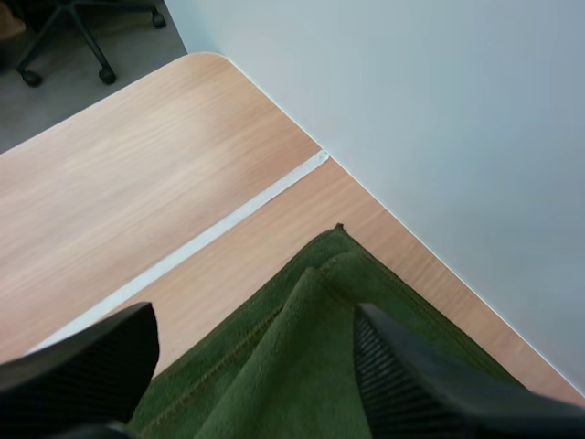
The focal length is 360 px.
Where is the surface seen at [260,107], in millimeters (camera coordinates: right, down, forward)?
(-36, -114, 350)

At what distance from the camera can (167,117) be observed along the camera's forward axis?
1.173 feet

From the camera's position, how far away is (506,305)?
0.731 ft

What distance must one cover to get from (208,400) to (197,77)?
31.6 centimetres

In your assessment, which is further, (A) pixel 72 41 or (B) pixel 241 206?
(A) pixel 72 41

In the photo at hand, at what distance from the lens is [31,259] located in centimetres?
29.8

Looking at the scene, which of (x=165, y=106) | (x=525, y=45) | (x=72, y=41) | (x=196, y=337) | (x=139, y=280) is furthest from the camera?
(x=72, y=41)

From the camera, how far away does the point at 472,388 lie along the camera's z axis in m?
0.06

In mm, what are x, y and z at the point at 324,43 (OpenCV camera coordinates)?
(18, -110, 216)

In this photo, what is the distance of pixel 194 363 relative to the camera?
24.1cm

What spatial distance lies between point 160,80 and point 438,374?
1.333 ft

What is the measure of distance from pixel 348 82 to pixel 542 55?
0.12 metres

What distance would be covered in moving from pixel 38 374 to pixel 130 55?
1776mm

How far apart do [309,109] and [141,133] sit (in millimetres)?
176

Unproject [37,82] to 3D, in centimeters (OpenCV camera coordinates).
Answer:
(-110.3, -59.5, 149.2)

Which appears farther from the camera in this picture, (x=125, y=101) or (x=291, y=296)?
(x=125, y=101)

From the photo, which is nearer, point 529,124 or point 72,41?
point 529,124

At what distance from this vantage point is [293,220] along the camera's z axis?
0.945 feet

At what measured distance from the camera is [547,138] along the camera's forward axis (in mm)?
132

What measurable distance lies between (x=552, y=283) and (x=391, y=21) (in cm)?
15.0

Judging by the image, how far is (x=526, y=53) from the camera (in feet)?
0.39

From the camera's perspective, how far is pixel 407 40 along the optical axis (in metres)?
0.16

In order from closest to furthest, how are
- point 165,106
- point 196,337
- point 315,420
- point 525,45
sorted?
point 525,45
point 315,420
point 196,337
point 165,106
